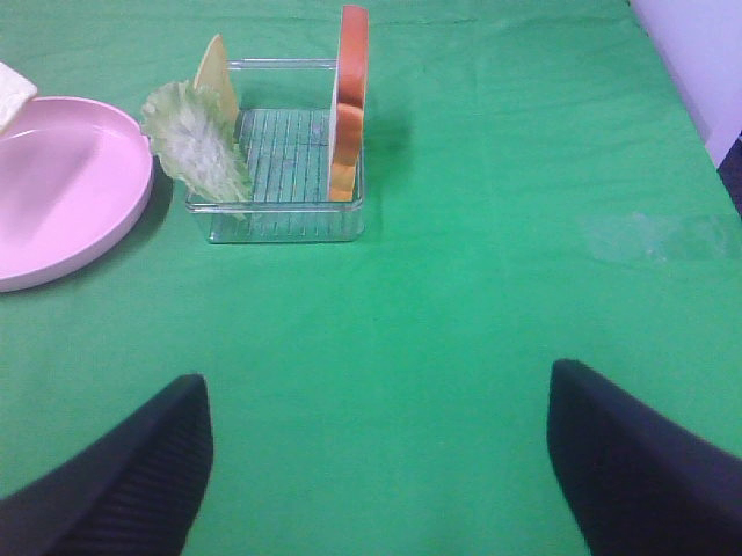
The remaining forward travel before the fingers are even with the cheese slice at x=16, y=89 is 34.0 cm.
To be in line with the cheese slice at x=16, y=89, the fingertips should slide 24.8 cm to the left.
